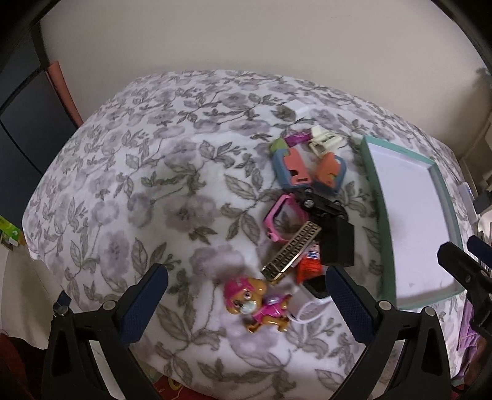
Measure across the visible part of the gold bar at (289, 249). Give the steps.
Actual size ≈ 2.1 cm
Endpoints: (284, 244), (298, 258)
Size in the image = √((298 - 284)² + (258 - 244)²) = 20 px
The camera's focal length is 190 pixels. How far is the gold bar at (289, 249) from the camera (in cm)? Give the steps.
Depth = focal length × actual size / size in the image = 190 × 2.1 / 20 = 19.9 cm
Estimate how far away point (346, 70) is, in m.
0.363
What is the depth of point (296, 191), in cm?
22.7
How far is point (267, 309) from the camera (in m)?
0.168
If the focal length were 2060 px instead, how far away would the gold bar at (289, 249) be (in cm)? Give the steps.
Depth = focal length × actual size / size in the image = 2060 × 2.1 / 20 = 216.3 cm
